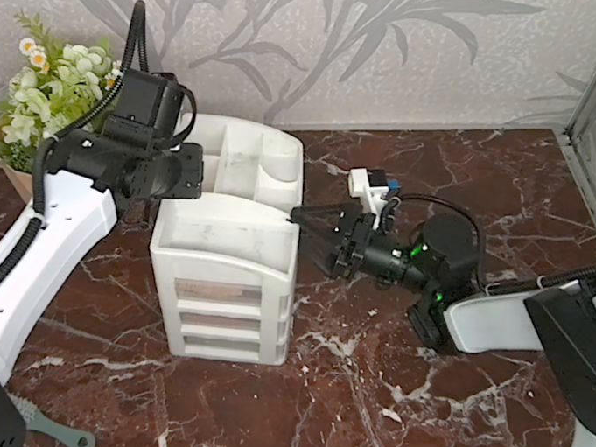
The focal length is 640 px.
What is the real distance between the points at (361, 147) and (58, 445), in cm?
72.3
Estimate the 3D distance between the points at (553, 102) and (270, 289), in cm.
76.9
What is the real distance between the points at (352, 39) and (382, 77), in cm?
11.1
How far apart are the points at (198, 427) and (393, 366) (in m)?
0.292
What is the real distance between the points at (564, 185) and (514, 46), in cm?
26.4
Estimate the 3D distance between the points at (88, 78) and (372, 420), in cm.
60.0
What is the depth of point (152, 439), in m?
0.867
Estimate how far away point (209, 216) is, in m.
0.823
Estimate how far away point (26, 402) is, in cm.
88.4
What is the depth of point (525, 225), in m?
1.099
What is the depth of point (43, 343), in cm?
95.5
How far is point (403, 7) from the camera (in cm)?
107.8
